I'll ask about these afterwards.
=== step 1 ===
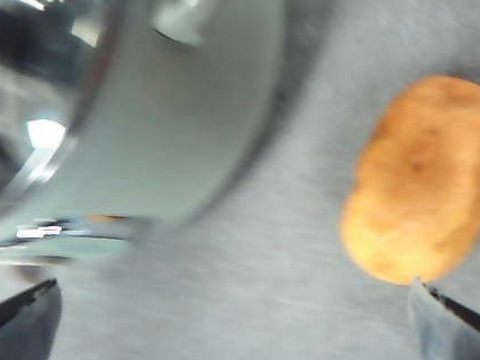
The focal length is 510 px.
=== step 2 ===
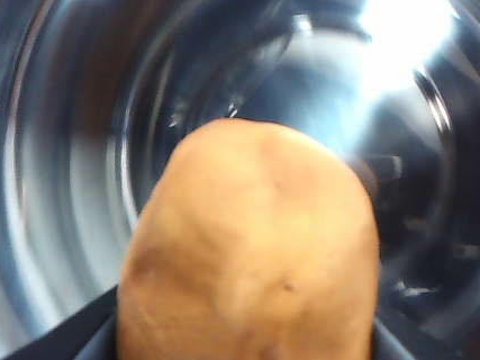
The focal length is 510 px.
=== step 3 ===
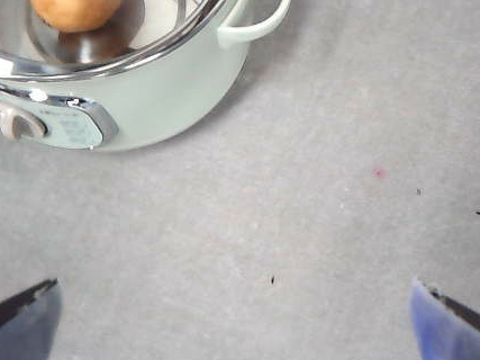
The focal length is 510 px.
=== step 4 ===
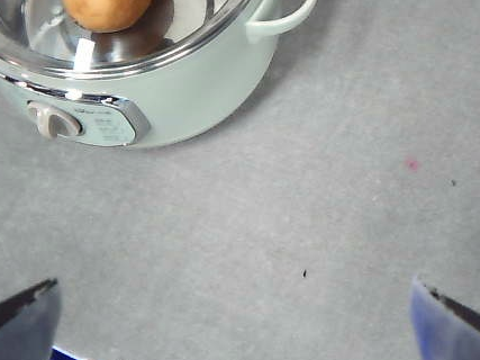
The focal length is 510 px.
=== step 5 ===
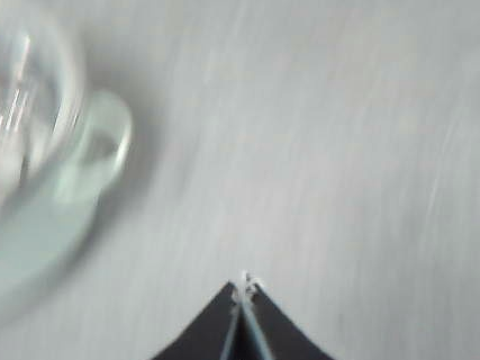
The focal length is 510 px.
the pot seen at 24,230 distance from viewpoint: 350 mm
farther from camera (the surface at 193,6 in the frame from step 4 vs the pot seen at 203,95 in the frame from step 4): the surface at 193,6 in the frame from step 4
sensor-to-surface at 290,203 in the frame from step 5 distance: 506 mm
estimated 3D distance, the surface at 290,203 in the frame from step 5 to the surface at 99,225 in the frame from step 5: 185 mm
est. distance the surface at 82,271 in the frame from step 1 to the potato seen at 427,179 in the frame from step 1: 278 mm
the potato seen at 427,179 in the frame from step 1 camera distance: 206 mm
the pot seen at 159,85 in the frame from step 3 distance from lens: 352 mm
